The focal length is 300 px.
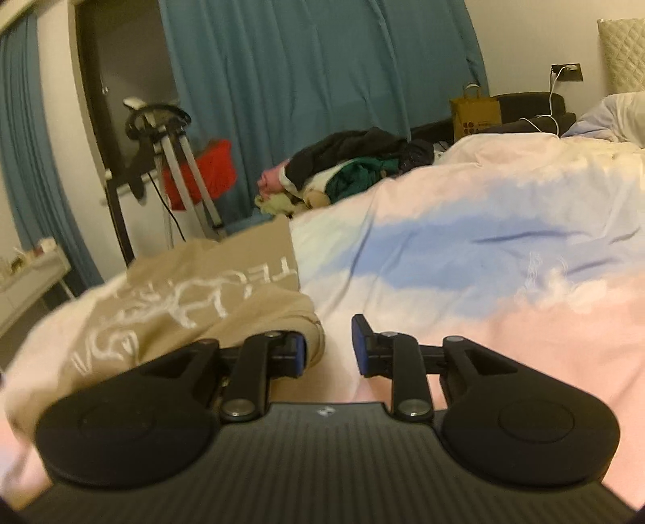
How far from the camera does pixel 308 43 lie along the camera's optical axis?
1.285m

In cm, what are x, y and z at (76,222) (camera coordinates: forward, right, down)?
(136.5, -155.0, -17.5)

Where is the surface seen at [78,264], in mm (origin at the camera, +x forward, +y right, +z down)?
(1342, -1505, 86)

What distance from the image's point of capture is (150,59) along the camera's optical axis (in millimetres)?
1284

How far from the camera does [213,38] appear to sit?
115.2 centimetres

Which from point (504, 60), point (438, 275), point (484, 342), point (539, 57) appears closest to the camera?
point (484, 342)

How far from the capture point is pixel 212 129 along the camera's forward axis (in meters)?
1.335

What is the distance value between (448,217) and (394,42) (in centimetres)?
149.1

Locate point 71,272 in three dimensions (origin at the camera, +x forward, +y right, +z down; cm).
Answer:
(132.5, -156.4, 13.6)

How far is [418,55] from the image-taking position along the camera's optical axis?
4.527 feet

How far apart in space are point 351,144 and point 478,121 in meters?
0.753

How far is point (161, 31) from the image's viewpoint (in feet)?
4.028

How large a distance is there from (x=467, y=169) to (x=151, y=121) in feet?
3.189

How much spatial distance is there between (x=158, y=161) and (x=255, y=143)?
1.925 feet

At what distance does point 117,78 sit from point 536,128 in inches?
87.95

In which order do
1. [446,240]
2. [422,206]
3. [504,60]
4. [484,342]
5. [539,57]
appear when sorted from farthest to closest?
[504,60], [539,57], [422,206], [446,240], [484,342]

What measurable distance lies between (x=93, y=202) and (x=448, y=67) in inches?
89.47

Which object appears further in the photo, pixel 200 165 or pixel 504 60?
pixel 504 60

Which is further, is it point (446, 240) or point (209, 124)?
point (209, 124)

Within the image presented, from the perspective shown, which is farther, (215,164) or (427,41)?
(427,41)

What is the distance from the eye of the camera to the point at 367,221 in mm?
414

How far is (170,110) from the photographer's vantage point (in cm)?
97.1

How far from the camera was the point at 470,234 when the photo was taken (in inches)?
12.35
